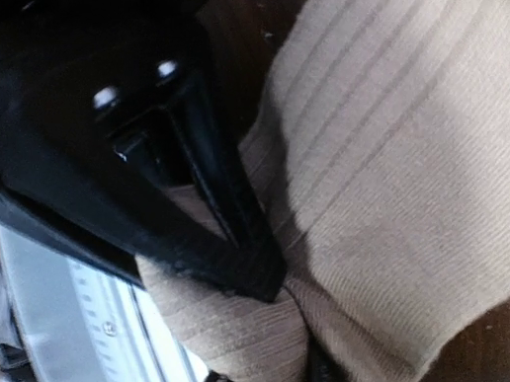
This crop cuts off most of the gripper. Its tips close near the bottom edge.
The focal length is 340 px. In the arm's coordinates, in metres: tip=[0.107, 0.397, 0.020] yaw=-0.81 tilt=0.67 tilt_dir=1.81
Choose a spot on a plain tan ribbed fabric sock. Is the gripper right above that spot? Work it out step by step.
Plain tan ribbed fabric sock: at (411, 151)
Spot straight below the gripper: (295, 347)
Offset right in the picture ≈ 0.033 m
Offset up in the picture ≈ 0.064 m
Picture right, in the arm's axes = (cos(yaw), sin(yaw)) = (cos(-0.81), sin(-0.81)) = (0.689, -0.724)
Picture up, in the arm's axes = (-sin(yaw), cos(yaw)) = (0.724, 0.689)
Move = offset right × picture right + offset up × picture up = 0.033 × (0.689, -0.724) + 0.064 × (0.724, 0.689) = (0.069, 0.020) m
Goal = tip + move = (0.107, 0.397) + (0.069, 0.020) = (0.176, 0.417) m
Length of the move = √(0.069² + 0.020²) = 0.072 m
Lined up (within 0.02 m)? 0.072 ≥ 0.02, so no
